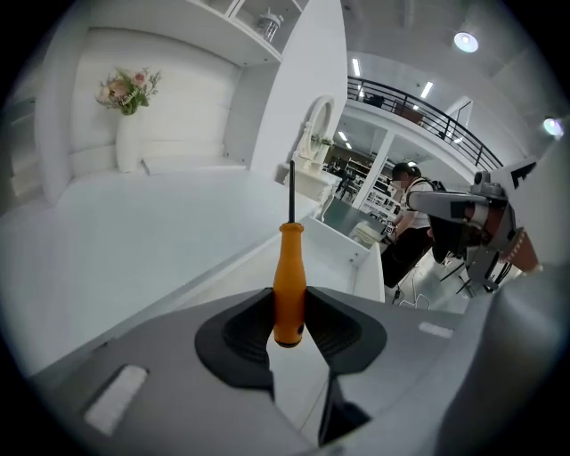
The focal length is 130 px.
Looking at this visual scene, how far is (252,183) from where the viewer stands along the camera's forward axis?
0.438 meters

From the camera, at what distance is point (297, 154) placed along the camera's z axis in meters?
1.155

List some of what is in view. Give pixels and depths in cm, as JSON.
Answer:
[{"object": "drawer", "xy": [348, 253], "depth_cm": 43.6}]

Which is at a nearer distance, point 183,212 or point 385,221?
point 183,212

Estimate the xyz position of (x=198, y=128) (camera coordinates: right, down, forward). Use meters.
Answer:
(-0.392, -0.430, 0.452)

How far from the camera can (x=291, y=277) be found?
9.6 centimetres

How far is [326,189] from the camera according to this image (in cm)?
107.8

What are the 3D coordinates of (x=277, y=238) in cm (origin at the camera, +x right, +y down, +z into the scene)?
(-3.0, 4.0, 42.5)

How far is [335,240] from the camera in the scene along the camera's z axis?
0.448 meters

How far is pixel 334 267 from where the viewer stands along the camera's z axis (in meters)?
0.407

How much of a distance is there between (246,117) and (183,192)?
0.469m

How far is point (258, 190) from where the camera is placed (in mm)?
408

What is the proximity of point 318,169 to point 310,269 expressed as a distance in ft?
4.804

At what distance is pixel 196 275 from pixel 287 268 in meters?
0.113

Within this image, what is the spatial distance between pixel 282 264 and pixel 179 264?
0.425 ft

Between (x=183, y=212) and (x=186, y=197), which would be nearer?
(x=183, y=212)

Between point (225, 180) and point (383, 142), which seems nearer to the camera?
point (225, 180)

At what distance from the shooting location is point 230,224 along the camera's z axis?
22.7 cm
